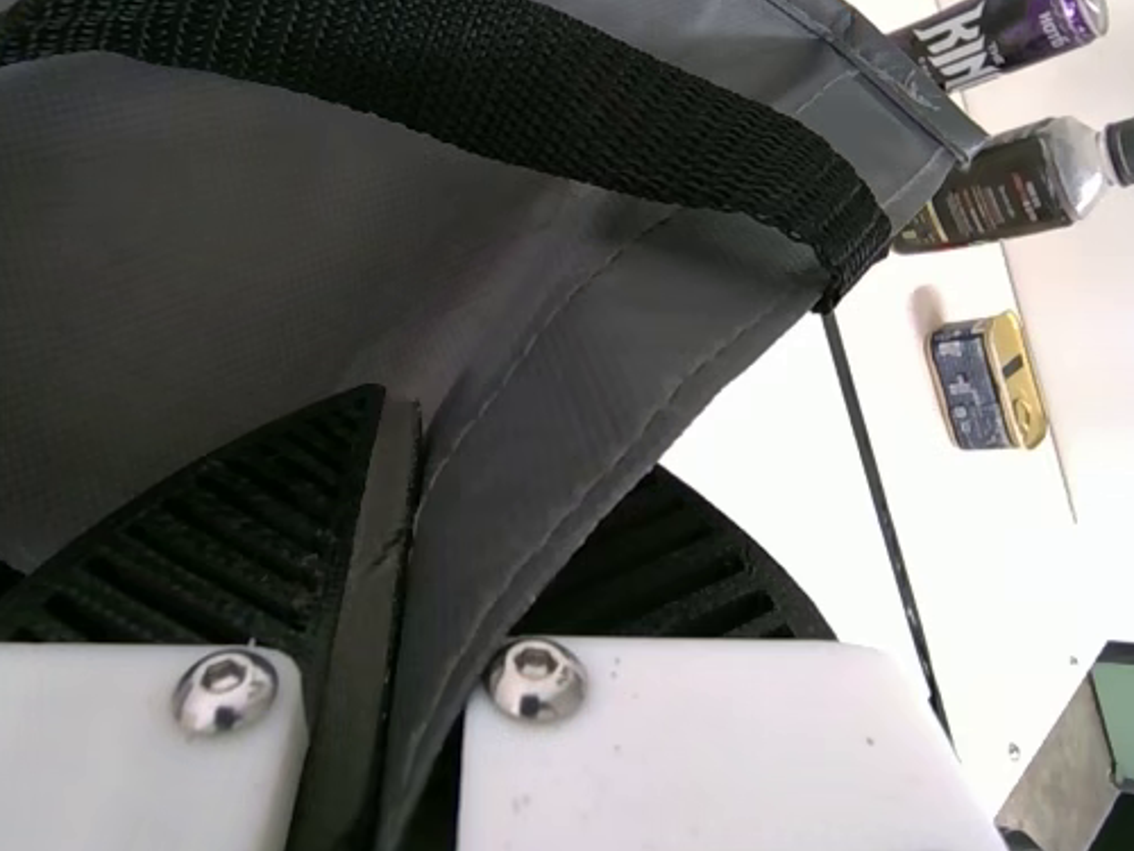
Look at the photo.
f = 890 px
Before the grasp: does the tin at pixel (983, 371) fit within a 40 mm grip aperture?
no

